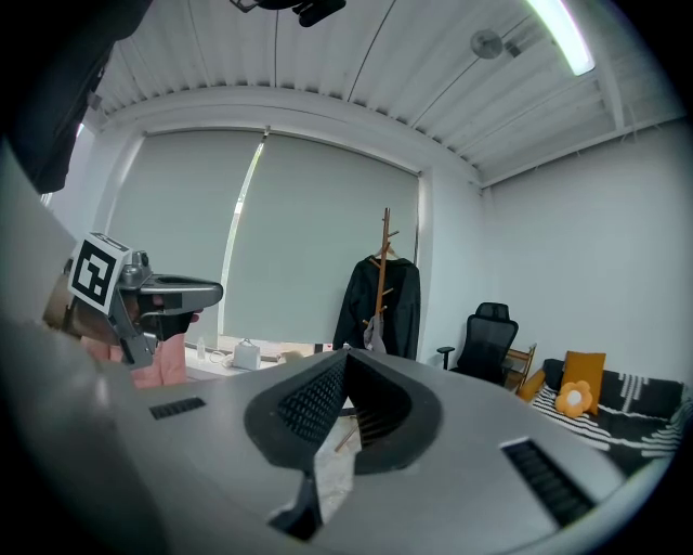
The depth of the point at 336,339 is 115.8 centimeters.
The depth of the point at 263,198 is 128.3 centimeters.
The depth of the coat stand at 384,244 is 105.7 centimeters.
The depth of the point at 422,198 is 170.3 centimeters.
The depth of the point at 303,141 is 138.4 centimeters.
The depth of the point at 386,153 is 155.4 centimeters.
